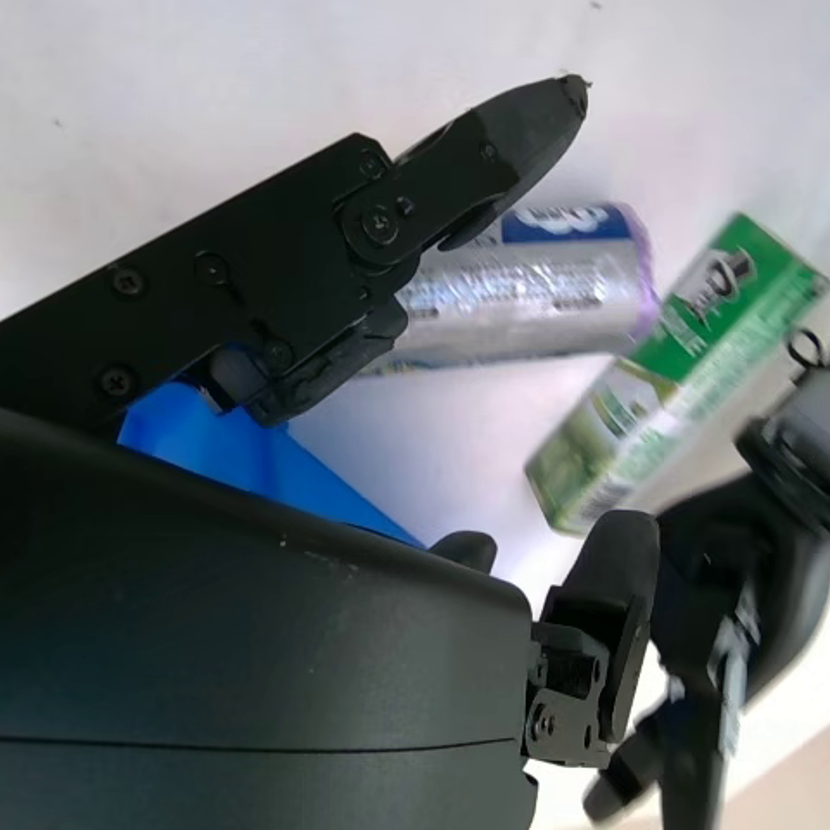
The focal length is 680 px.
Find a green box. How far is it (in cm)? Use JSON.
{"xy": [737, 301], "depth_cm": 23.6}
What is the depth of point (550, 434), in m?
0.300
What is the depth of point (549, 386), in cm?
28.2
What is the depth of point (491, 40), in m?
0.187
